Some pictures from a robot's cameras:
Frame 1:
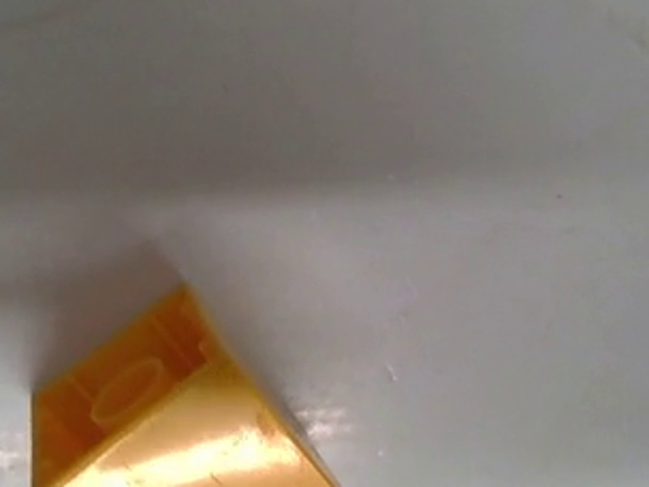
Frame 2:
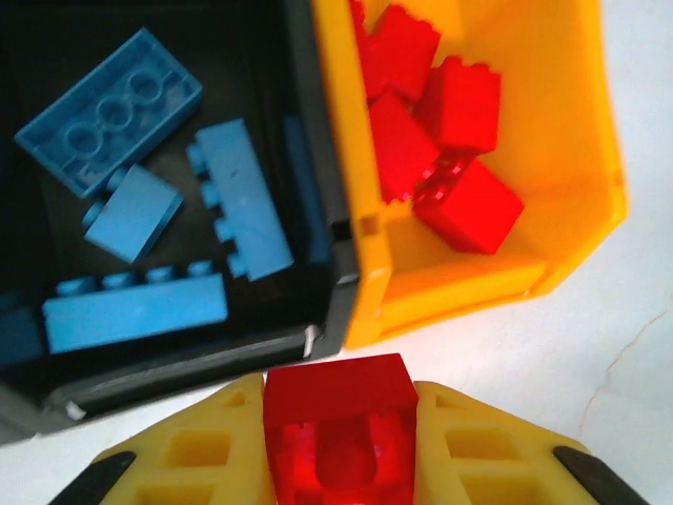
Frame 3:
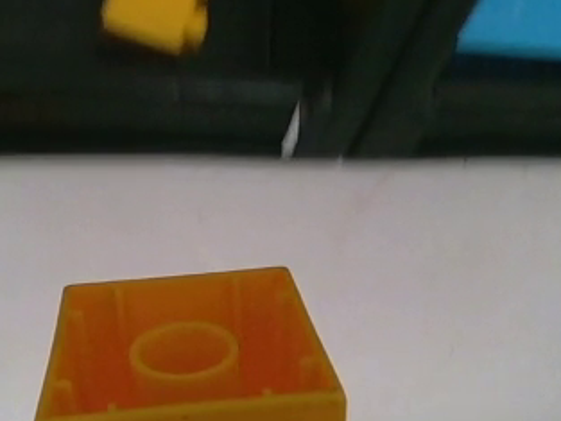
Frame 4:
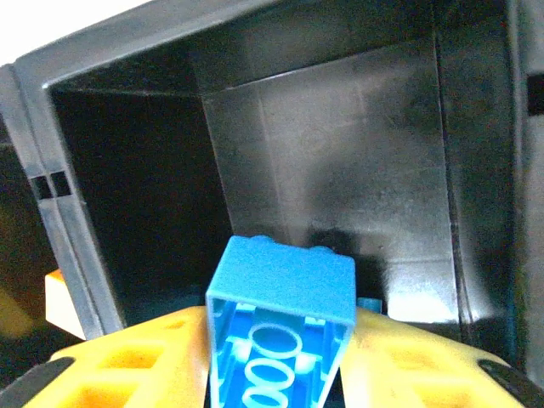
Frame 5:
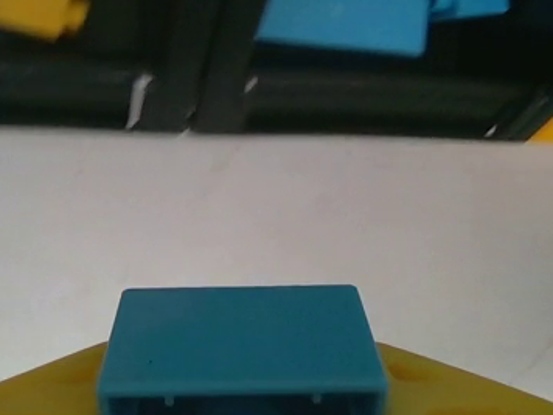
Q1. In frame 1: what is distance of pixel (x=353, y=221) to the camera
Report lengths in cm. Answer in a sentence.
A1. It's about 14.3 cm away.

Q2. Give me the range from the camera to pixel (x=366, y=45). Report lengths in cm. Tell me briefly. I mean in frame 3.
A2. Roughly 15.1 cm.

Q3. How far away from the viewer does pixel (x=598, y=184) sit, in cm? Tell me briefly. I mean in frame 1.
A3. 15.7 cm.

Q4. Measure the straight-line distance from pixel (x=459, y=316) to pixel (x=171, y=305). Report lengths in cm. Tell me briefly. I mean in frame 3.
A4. Best guess: 15.6 cm.

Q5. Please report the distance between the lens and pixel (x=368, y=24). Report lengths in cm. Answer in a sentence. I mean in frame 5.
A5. I'd say 18.8 cm.

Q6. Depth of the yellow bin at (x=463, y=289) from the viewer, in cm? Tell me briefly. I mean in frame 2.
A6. Depth: 19.0 cm.

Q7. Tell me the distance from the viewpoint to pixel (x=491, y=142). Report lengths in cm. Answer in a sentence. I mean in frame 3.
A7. It's roughly 19.2 cm from the lens.

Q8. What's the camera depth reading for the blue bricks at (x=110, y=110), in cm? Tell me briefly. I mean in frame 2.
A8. About 16.5 cm from the camera.

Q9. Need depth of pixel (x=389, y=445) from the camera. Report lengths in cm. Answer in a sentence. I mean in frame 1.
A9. Its depth is about 15.7 cm.

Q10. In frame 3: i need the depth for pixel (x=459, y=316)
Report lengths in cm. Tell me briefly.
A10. Approximately 23.4 cm.

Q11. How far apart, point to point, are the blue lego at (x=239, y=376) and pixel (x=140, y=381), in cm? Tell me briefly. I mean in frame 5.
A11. 1.1 cm or so.

